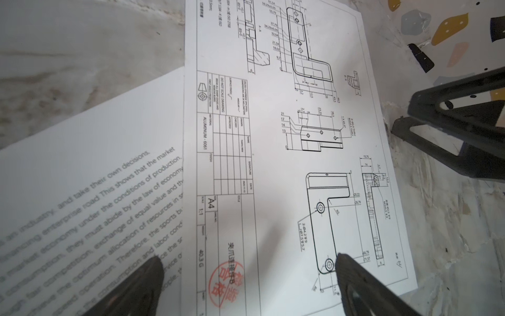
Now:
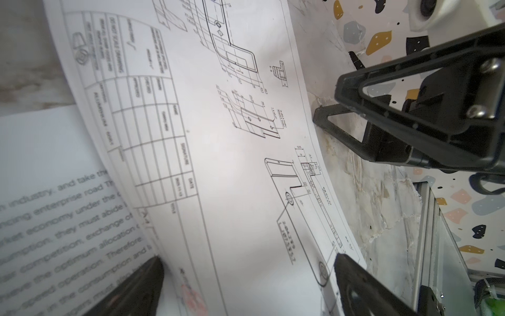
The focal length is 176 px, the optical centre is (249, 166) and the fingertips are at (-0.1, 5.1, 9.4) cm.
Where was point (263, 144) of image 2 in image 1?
[316, 158]
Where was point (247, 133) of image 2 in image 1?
[299, 152]
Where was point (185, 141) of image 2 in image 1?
[251, 160]
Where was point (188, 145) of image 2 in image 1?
[252, 163]
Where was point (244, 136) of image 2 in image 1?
[294, 156]
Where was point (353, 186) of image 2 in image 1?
[421, 201]
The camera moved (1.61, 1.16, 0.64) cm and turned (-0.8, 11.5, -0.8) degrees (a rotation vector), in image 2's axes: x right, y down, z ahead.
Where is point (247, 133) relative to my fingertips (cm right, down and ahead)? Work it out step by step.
In image 1: (299, 152)
Lens distortion: small
With the camera's turn undone = (299, 152) rotated by (0.8, -11.5, 0.8) degrees = (263, 150)
Shift in y = 150 - 133 = 17 px
Pixels from centre = 150 - 166 = -16 px
Depth = (focal length * move down - pixels from centre * move ahead) / shift = (176 * 1.16 - (-16) * 0.64) / 17 = (204.16 - (-10.24)) / 17 = 214.4 / 17 = 12.6 cm
Right of the camera: about -0.1 cm
Down from the camera: about -2.2 cm
Offset = (right, down, depth) - fingertips = (-0.1, -2.2, 12.6) - (-0.1, 5.1, 9.4) = (0.0, -7.3, 3.2) cm
If I closed now, would that point be between the fingertips? no
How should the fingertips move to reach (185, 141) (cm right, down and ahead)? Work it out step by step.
In image 1: (251, 160)
Lens distortion: small
With the camera's turn undone = (251, 160) rotated by (0.8, -11.5, 0.8) degrees = (215, 157)
Shift in x = 215 - 185 = 30 px
Pixels from centre = 215 - 249 = -34 px
Depth = (focal length * move right - pixels from centre * move ahead) / shift = (176 * 1.61 - (-34) * 0.64) / 30 = (283.36 - (-21.76)) / 30 = 305.12 / 30 = 10.2 cm
Right of the camera = (x - centre x) * depth / focal length = (185 - 249) * 10.2 / 176 = -3.7 cm
Down from the camera = (y - centre y) * depth / focal length = (141 - 166) * 10.2 / 176 = -1.4 cm
Offset = (right, down, depth) - fingertips = (-3.7, -1.4, 10.2) - (-0.1, 5.1, 9.4) = (-3.6, -6.5, 0.8) cm
If I closed now, would that point be between the fingertips? no
